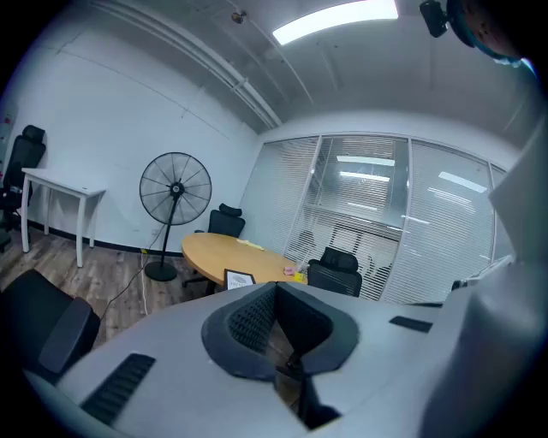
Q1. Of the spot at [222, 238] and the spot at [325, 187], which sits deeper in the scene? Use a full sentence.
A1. When the spot at [222, 238] and the spot at [325, 187] are compared by camera distance, the farther is the spot at [325, 187].

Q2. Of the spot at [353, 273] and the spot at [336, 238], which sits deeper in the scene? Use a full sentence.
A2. When the spot at [353, 273] and the spot at [336, 238] are compared by camera distance, the farther is the spot at [336, 238].

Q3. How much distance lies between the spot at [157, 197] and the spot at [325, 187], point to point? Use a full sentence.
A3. The spot at [157, 197] and the spot at [325, 187] are 185.5 cm apart.

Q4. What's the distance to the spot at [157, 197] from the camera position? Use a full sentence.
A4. The camera sees the spot at [157, 197] at a depth of 109.3 cm.

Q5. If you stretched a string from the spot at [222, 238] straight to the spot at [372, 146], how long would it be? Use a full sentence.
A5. The segment joining the spot at [222, 238] and the spot at [372, 146] has a length of 191.6 cm.

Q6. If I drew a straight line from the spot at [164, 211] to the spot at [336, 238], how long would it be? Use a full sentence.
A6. The distance from the spot at [164, 211] to the spot at [336, 238] is 185.2 cm.

